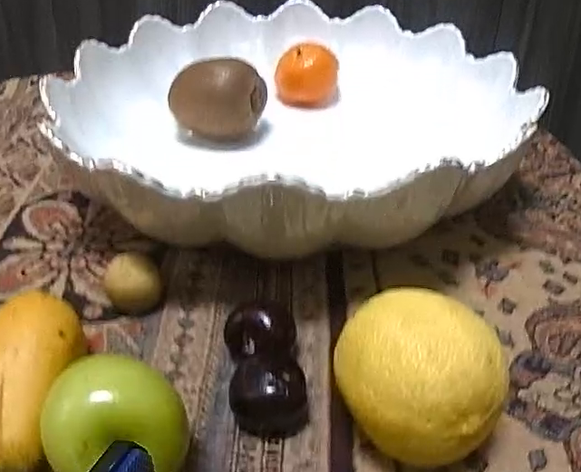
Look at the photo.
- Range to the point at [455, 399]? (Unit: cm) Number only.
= 14.9
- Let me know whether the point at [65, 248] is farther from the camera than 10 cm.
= yep
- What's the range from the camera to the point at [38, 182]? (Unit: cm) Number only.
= 32.9
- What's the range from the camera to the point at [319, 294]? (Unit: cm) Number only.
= 25.0
